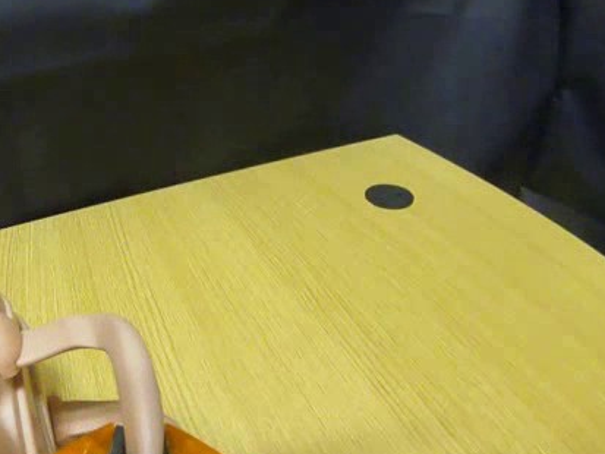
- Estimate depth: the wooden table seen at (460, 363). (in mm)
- 305 millimeters
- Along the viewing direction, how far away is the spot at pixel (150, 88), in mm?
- 425 millimeters
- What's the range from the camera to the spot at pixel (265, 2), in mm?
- 440 millimeters
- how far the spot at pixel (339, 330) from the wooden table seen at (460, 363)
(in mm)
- 95 millimeters
